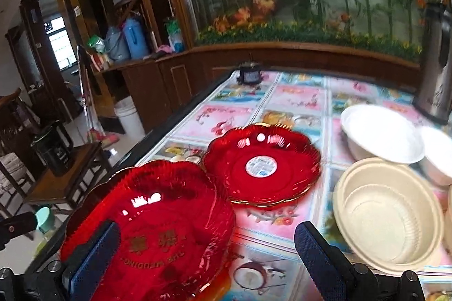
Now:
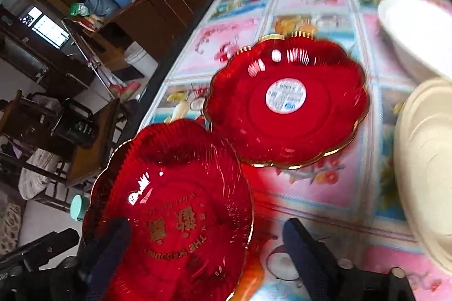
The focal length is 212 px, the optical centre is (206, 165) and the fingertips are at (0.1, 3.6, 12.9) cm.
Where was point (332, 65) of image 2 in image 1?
[299, 151]
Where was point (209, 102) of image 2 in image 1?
[206, 158]
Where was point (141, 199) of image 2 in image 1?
[128, 217]
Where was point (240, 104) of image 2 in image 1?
[227, 165]
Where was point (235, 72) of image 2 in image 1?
[228, 142]
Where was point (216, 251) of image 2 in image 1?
[191, 264]
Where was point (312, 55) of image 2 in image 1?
[287, 141]
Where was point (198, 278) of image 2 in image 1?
[171, 285]
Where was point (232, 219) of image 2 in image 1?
[212, 241]
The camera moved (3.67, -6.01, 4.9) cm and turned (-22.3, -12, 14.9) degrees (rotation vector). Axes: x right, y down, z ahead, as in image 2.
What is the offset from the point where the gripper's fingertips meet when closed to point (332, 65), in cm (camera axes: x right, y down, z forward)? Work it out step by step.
Same point in image 1: (299, 151)
Lens distortion: too large to triangulate
Depth by eye ≈ 16.2 cm
Right of the camera ≈ 12.2 cm
Down from the camera ≈ -9.7 cm
From the fingertips = (right, down, depth) - fingertips = (12.2, -9.7, 16.2) - (0.1, 3.6, 12.9) = (12.1, -13.3, 3.3) cm
Between the fingers? no
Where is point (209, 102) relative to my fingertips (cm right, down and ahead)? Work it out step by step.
Same point in image 1: (206, 158)
Lens distortion: small
With the camera's turn undone = (206, 158) rotated by (22.3, 12, -14.9) degrees = (240, 63)
Disparity in y = 63 - 102 = -39 px
Pixels from centre = 63 - 165 = -102 px
Depth = (focal length · move down - pixels from centre · move ahead) / disparity = (212 · (-6.01) - (-102) · 4.9) / (-39) = (-1274.12 - (-499.8)) / (-39) = -774.32 / (-39) = 19.9 cm
Right of the camera ≈ 0.3 cm
Down from the camera ≈ -6.2 cm
From the fingertips = (right, down, depth) - fingertips = (0.3, -6.2, 19.9) - (0.1, 3.6, 12.9) = (0.2, -9.8, 7.0) cm
Between the fingers? no
